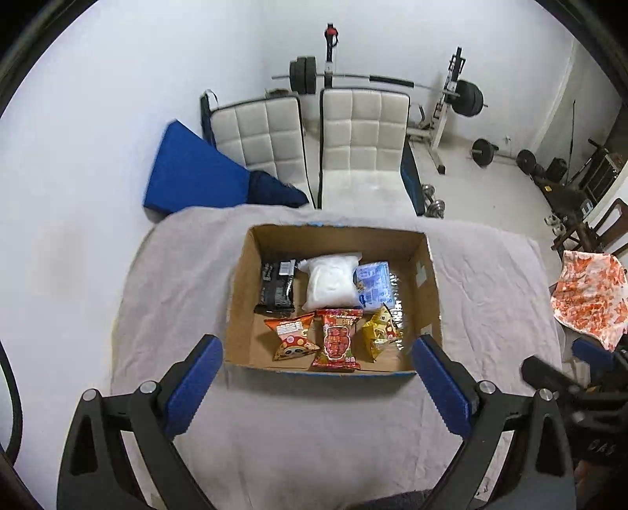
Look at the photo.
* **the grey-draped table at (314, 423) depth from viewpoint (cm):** 36
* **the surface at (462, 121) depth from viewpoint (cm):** 181
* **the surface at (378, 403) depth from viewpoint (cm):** 38
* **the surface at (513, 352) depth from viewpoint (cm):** 39
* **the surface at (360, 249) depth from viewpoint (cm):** 49
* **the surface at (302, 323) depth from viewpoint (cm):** 40
